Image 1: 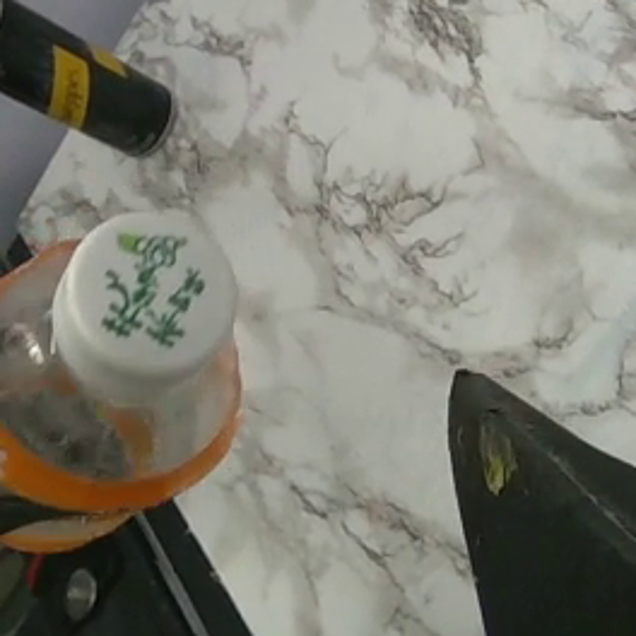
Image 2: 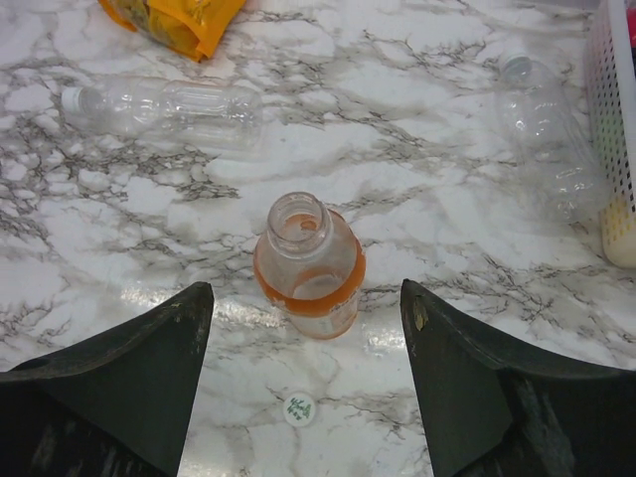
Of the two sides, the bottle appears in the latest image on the left.
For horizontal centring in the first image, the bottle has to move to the right.
